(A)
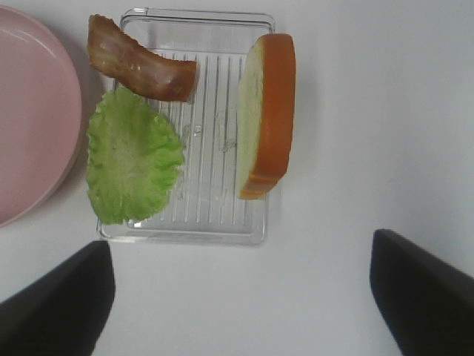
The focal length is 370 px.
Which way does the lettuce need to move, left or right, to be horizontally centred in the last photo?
Right
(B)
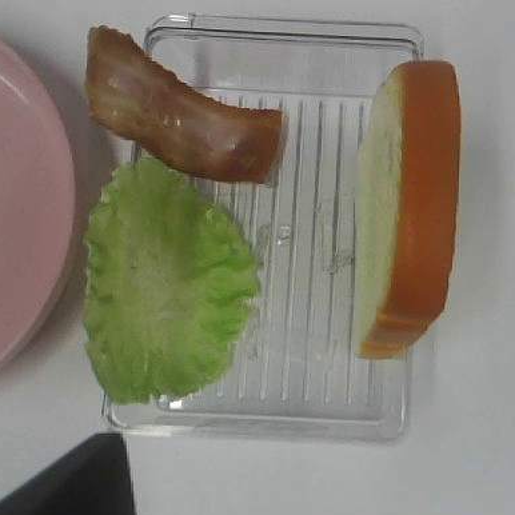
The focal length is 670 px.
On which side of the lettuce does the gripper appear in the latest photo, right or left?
Right
